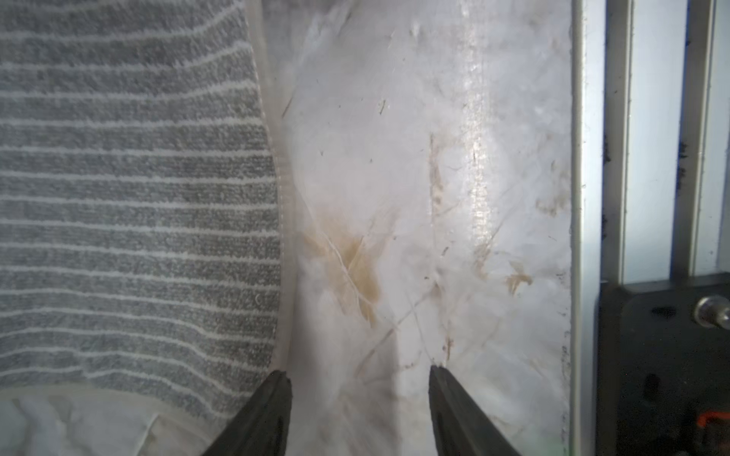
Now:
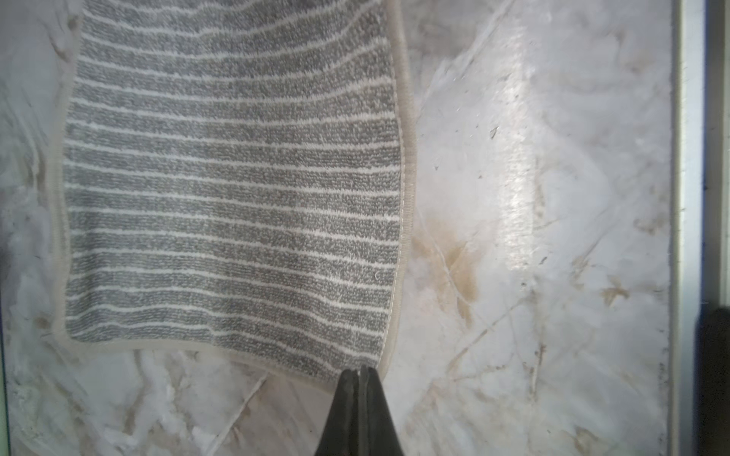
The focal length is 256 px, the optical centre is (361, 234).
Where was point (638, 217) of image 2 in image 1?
[539, 197]
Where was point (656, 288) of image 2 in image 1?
[558, 272]
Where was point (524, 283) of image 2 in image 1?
[426, 276]
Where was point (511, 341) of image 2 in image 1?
[418, 339]
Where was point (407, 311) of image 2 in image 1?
[307, 317]
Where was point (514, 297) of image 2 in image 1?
[418, 292]
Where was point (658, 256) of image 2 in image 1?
[560, 237]
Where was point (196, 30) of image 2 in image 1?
out of view
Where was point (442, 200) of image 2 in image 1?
[331, 190]
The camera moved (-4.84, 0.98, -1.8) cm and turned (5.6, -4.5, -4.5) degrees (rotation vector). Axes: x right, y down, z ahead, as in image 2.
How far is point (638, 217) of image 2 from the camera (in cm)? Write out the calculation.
In image 1: (539, 197)
Lens distortion: small
Corrected for the turn = (539, 197) rotated by (-5.6, 4.5, 4.5) degrees = (571, 236)
Shift in x = 571 - 638 = -67 px
Pixels from centre = 571 - 361 = 210 px
Depth = (focal length * move right - pixels from centre * move ahead) / shift = (256 * (-4.84) - 210 * (-1.8)) / (-67) = (-1239.04 - (-378)) / (-67) = -861.04 / (-67) = 12.9 cm
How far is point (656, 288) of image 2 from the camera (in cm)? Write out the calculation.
In image 1: (558, 272)
Lens distortion: small
Corrected for the turn = (558, 272) rotated by (-5.6, 4.5, 4.5) degrees = (592, 319)
Shift in x = 592 - 656 = -64 px
Pixels from centre = 592 - 361 = 231 px
Depth = (focal length * move right - pixels from centre * move ahead) / shift = (256 * (-4.84) - 231 * (-1.8)) / (-64) = (-1239.04 - (-415.8)) / (-64) = -823.24 / (-64) = 12.9 cm
